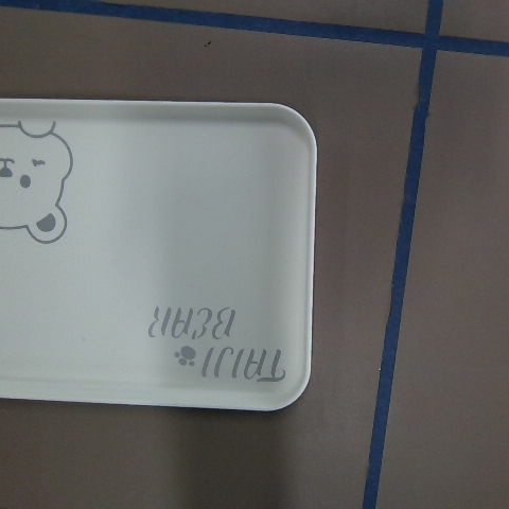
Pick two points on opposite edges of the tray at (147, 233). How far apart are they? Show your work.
Real size: about 22.5 cm
Edges: (143, 404), (149, 102)
Size in pixels = sqrt((149 - 143)^2 + (404 - 102)^2) = 302 px
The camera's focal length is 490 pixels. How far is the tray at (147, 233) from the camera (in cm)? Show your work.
Depth = focal length * real size / size in pixels = 490 * 22.5 / 302 = 36.5 cm
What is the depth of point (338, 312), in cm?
36.5
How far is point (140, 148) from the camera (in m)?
0.36
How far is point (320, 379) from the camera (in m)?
0.37
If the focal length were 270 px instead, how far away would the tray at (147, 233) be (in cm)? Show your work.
Depth = focal length * real size / size in pixels = 270 * 22.5 / 302 = 20.1 cm
